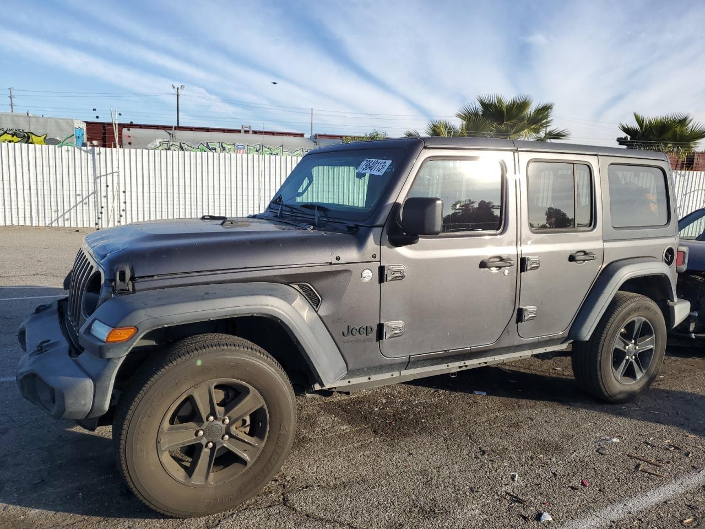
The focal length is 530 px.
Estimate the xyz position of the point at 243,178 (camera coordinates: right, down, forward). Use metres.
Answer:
(-3.45, -2.71, 16.64)

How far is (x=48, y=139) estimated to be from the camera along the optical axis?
990 inches

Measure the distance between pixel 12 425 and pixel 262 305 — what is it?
222 centimetres

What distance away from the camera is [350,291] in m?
3.01

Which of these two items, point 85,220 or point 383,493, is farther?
point 85,220

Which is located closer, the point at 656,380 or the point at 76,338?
the point at 76,338

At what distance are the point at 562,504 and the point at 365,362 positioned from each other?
1.32 meters

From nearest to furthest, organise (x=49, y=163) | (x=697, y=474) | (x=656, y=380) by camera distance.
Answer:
(x=697, y=474)
(x=656, y=380)
(x=49, y=163)

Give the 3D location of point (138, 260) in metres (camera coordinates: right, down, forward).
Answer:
(-1.06, -0.02, 2.61)

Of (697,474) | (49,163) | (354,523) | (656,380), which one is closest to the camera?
(354,523)

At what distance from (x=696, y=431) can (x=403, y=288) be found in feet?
8.32

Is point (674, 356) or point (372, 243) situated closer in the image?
point (372, 243)

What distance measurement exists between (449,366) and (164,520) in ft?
6.29

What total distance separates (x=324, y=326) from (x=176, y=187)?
1454cm

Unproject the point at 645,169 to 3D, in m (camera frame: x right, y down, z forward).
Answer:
(2.48, -0.80, 4.44)

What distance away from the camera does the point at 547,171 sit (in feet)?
12.5

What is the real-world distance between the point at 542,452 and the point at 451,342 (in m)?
0.95

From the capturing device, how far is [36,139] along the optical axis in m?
24.8

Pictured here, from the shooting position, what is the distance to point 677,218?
4.59 metres

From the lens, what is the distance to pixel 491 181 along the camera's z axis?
11.6 feet

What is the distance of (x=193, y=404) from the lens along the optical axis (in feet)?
8.70

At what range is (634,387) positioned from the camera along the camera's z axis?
431 cm

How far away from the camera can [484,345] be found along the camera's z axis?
3.56 metres
